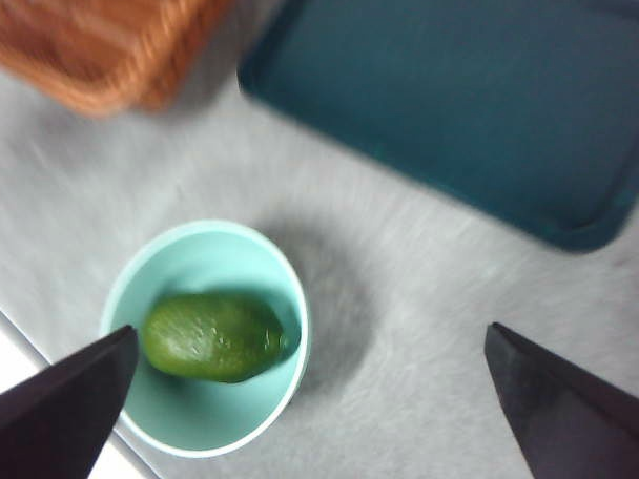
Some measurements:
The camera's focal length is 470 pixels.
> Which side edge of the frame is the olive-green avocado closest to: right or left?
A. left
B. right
A.
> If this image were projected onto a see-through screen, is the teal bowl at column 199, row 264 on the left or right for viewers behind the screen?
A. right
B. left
A.
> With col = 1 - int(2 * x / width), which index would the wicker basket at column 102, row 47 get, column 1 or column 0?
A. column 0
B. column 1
B.
